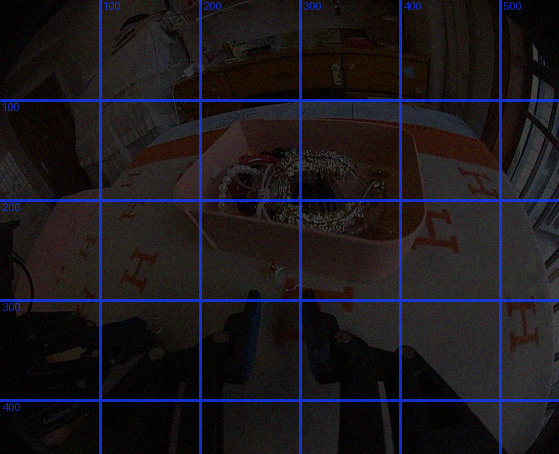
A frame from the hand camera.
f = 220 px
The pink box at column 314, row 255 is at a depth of 118 mm.
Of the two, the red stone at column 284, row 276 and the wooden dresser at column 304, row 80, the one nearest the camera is the red stone.
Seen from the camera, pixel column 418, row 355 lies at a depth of 61 mm.
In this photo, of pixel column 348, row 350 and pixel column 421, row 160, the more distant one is pixel column 421, row 160.
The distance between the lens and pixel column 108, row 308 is 158 mm.
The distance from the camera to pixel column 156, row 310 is 147 mm.
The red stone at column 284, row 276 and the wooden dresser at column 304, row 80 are 843 mm apart.
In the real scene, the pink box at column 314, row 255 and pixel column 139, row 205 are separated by 254 mm, point to point.
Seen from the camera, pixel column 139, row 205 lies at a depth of 246 mm.
